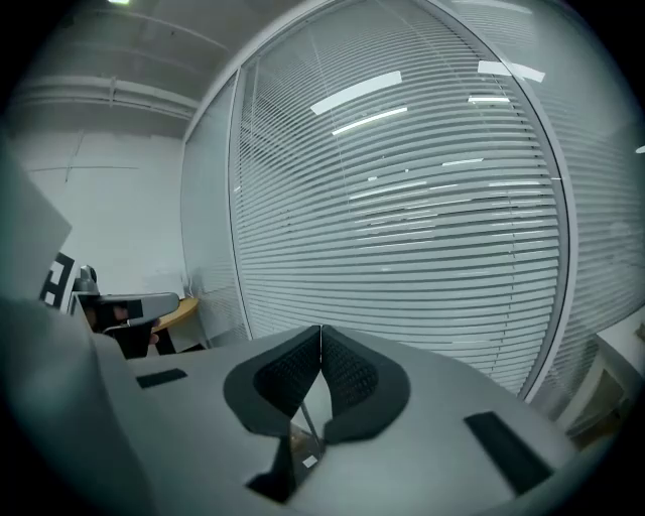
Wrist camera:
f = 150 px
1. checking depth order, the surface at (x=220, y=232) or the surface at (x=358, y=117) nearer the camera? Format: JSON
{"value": "surface at (x=358, y=117)"}
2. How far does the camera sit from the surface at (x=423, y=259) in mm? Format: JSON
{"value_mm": 253}
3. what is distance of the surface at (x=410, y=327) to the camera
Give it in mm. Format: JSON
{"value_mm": 273}
